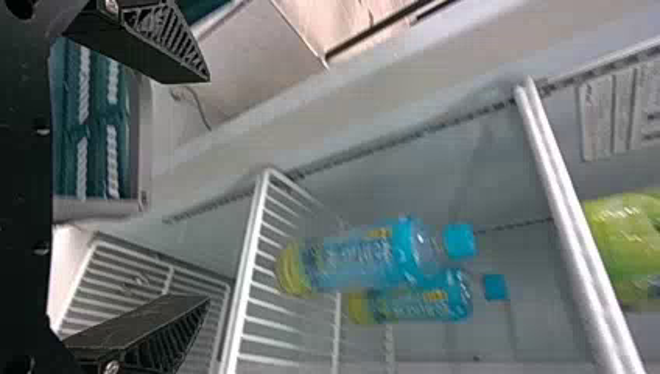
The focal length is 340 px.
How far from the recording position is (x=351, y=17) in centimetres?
163.3

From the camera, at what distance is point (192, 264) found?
0.823 metres

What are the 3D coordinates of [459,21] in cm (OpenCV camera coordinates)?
(9.9, -13.0, 26.6)

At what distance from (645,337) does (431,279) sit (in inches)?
10.48

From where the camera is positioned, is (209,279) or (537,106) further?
(209,279)

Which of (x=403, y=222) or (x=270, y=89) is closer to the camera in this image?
(x=403, y=222)

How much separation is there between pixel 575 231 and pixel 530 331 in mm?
358

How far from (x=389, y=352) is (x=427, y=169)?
0.328 metres

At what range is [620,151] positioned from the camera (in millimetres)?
366

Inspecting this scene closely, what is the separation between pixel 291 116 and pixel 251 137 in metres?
0.064

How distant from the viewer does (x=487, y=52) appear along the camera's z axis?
273 mm

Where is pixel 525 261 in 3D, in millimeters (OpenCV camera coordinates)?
(296, 118, 524)

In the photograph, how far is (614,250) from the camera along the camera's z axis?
211 millimetres

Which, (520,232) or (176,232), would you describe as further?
(176,232)

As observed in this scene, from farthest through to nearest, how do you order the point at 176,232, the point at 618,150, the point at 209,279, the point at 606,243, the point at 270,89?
the point at 270,89
the point at 209,279
the point at 176,232
the point at 618,150
the point at 606,243

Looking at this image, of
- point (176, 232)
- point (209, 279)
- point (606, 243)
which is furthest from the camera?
point (209, 279)

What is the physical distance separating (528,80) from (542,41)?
0.030m

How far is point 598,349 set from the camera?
176 millimetres

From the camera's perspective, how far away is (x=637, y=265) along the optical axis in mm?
207

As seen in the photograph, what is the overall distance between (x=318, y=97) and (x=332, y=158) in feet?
0.312

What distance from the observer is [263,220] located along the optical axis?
410mm

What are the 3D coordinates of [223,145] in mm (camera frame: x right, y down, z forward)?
(-136, -48, 410)

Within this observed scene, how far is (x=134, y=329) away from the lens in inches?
5.07
